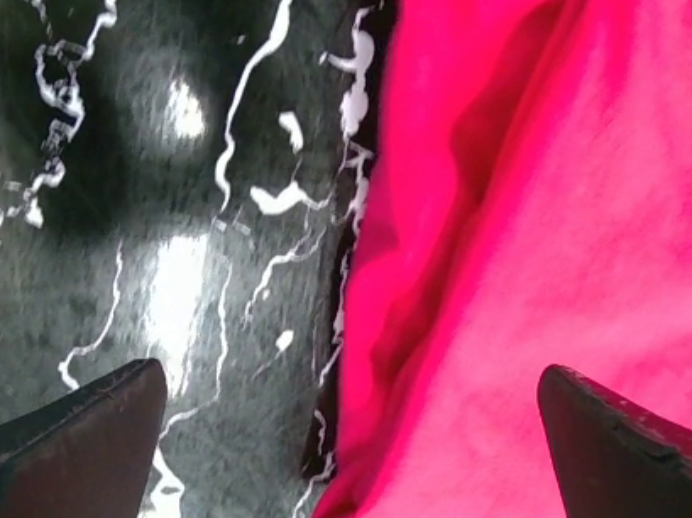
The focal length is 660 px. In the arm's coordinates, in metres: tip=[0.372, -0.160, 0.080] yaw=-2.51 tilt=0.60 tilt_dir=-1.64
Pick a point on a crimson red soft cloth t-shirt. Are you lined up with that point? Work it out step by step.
Crimson red soft cloth t-shirt: at (625, 161)
Where the gripper would land if it went straight down: (265, 276)
Error right in the image ≈ 0.106 m
Error up in the image ≈ 0.035 m
Image right, in the arm's axes = (cos(yaw), sin(yaw)) = (cos(-2.51), sin(-2.51)) = (-0.807, -0.590)
Image up, in the arm's axes = (-sin(yaw), cos(yaw)) = (0.590, -0.807)
Move = error right * image right + error up * image up = 0.106 * (-0.807, -0.590) + 0.035 * (0.590, -0.807) = (-0.065, -0.091) m
Goal = tip + move = (0.372, -0.160) + (-0.065, -0.091) = (0.307, -0.251) m
Length of the move = sqrt((-0.065)^2 + (-0.091)^2) = 0.112 m
Lined up (within 0.02 m)? 0.112 >= 0.02, so no
